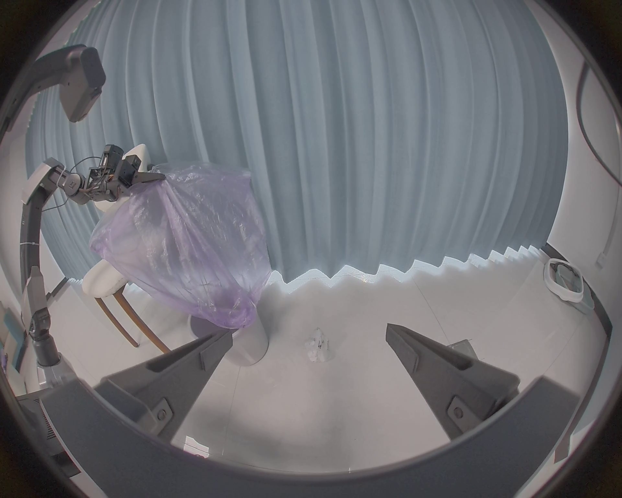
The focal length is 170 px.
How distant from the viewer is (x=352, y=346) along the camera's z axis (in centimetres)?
56.0

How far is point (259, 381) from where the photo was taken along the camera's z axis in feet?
1.540

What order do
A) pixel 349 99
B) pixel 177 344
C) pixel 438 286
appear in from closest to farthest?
1. pixel 349 99
2. pixel 177 344
3. pixel 438 286

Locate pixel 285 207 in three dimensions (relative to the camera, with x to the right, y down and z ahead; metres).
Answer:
(-0.105, -0.178, 0.680)

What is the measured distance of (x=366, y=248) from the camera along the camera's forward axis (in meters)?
0.784

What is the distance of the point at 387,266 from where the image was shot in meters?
0.880

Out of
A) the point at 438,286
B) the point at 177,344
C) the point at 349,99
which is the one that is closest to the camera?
the point at 349,99

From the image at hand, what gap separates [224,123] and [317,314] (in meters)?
0.836

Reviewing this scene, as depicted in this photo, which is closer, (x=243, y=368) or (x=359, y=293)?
(x=243, y=368)

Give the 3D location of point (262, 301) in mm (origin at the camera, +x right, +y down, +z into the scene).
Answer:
(-234, 248, 778)

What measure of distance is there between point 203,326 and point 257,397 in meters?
0.305

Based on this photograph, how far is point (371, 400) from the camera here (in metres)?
0.392

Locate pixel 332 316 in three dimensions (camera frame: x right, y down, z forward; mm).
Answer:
(90, 280, 681)

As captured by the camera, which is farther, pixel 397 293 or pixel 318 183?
pixel 397 293

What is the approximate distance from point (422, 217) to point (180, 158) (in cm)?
108.1

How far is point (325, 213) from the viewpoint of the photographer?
2.232 feet

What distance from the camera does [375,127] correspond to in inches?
19.06

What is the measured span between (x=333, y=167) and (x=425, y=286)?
2.357 ft

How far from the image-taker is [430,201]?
64.7 cm

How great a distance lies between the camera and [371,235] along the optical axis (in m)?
0.739

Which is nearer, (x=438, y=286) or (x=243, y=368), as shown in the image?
(x=243, y=368)

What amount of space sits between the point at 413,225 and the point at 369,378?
66.4cm

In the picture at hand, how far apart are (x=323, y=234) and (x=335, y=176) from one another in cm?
25.5
